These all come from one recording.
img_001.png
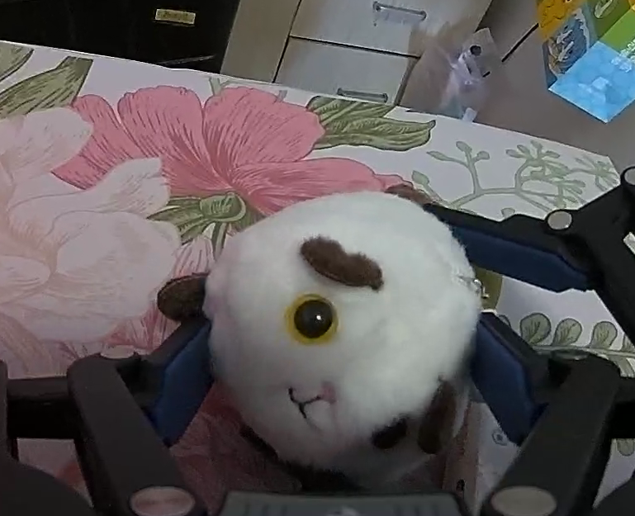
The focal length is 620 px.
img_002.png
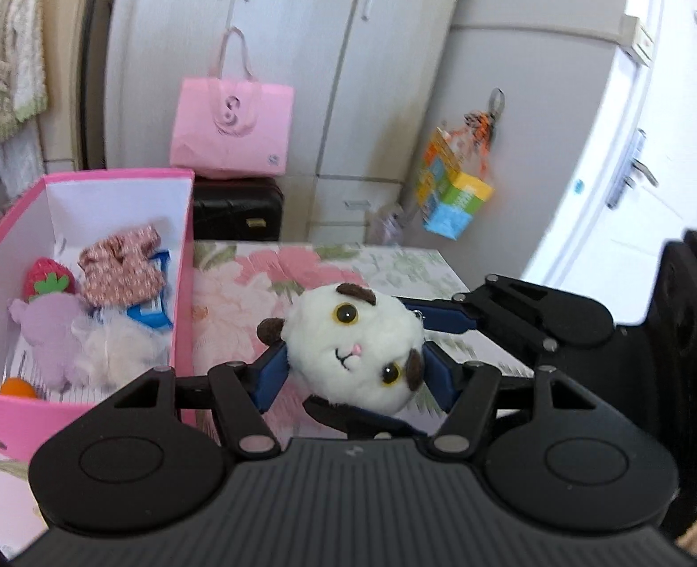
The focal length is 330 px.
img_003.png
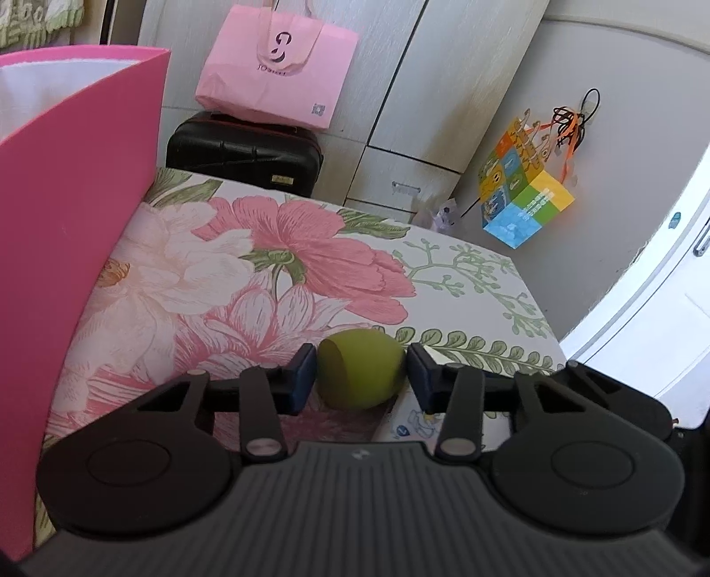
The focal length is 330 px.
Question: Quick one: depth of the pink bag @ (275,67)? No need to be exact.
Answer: around 24 inches

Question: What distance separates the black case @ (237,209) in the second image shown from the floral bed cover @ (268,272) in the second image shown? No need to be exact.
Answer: around 19 inches

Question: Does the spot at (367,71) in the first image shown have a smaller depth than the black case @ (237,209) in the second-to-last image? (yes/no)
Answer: no

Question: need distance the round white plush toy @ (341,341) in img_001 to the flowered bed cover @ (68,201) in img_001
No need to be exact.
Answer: around 5 inches

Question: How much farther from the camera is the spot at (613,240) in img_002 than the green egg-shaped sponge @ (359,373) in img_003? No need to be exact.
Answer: 22 inches

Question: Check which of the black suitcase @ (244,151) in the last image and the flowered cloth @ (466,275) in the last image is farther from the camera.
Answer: the black suitcase

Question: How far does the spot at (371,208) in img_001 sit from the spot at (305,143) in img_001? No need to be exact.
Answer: around 5 inches

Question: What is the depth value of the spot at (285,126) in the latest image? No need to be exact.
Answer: around 29 inches

